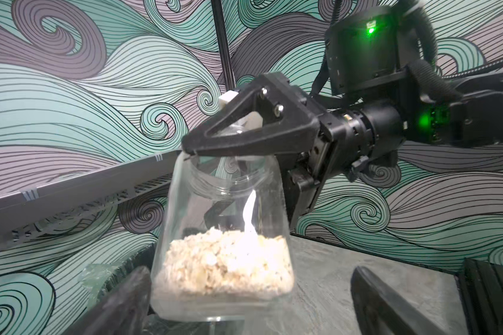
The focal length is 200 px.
Say whether the arm needs to shift left or right to align with the jar. Tell me briefly.

I'm going with left.

